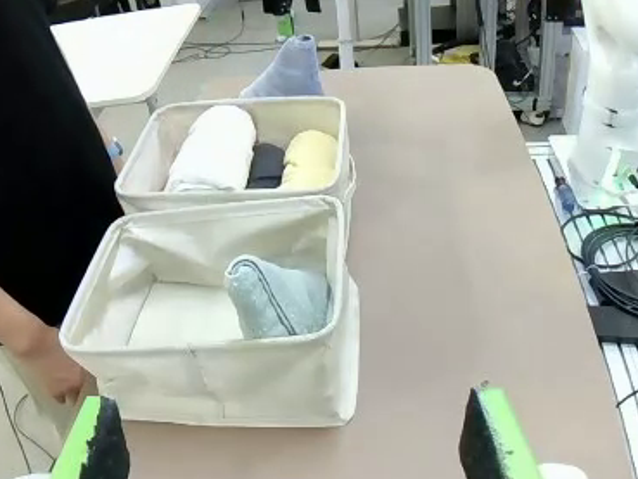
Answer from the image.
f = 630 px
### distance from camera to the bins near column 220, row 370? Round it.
approximately 57 cm

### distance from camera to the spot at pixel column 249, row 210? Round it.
approximately 71 cm

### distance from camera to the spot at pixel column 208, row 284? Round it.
approximately 77 cm

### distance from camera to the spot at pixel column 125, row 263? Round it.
approximately 73 cm

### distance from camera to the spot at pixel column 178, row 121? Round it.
approximately 90 cm

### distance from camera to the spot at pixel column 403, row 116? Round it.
approximately 108 cm

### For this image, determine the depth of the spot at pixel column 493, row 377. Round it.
approximately 66 cm

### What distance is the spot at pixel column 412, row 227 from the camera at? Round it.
approximately 85 cm

